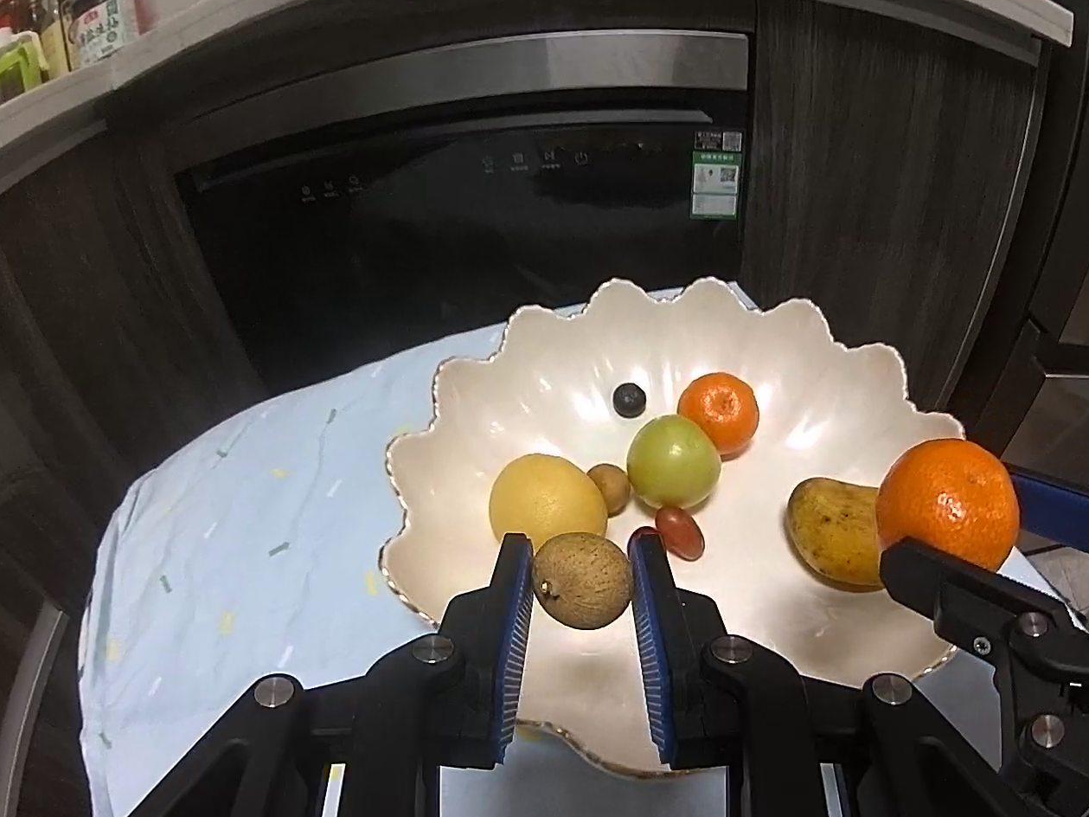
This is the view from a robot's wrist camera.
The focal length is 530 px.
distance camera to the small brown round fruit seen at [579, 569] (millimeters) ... 107
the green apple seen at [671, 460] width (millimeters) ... 45
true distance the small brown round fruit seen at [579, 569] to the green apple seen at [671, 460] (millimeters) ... 156
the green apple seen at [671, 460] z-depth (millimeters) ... 257
